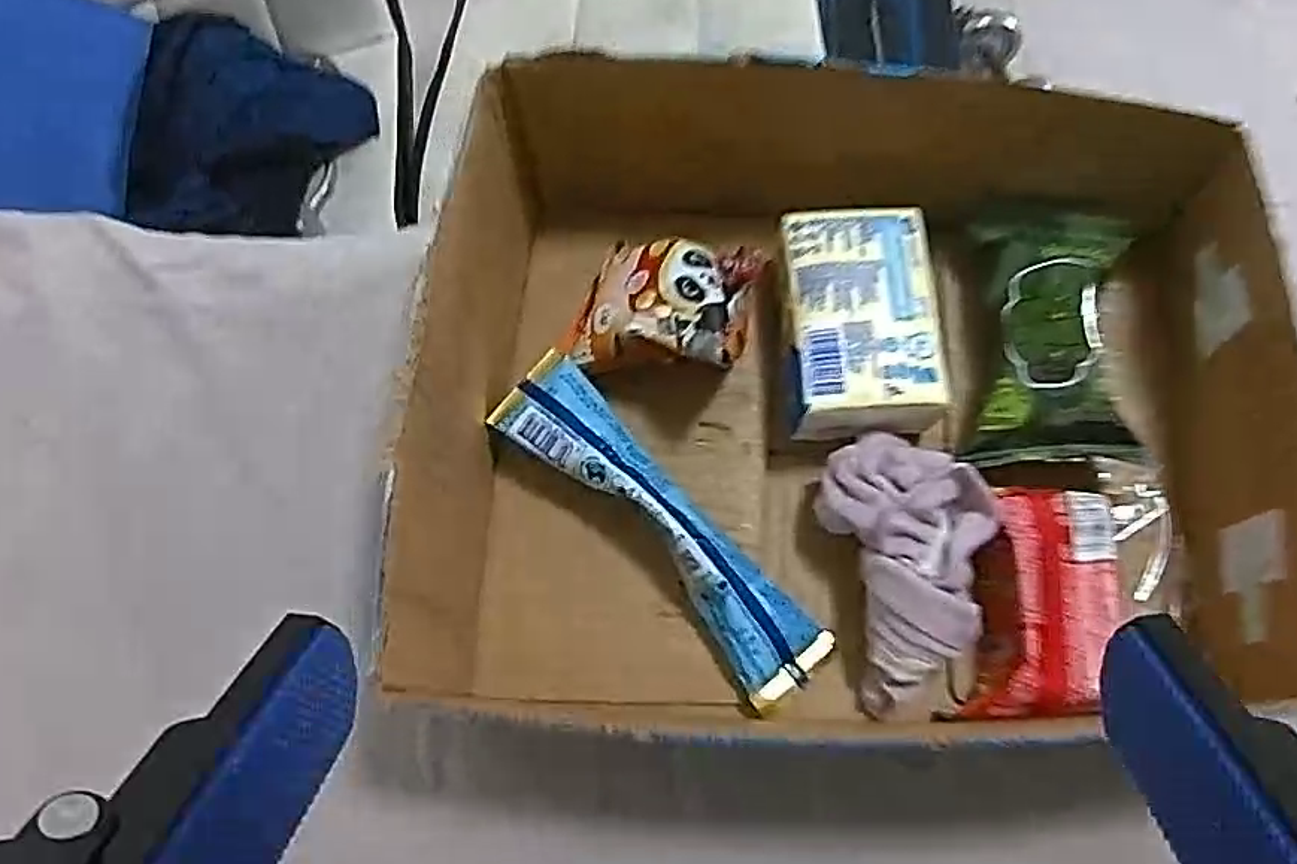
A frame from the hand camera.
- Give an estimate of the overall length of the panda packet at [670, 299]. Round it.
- 3 in
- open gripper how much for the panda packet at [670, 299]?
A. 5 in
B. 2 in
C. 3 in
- B
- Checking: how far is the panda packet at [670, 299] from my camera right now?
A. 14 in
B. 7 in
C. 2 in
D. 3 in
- A
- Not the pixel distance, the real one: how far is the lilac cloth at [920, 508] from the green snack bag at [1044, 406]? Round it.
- 3 in
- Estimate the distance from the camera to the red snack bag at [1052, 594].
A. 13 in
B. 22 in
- A
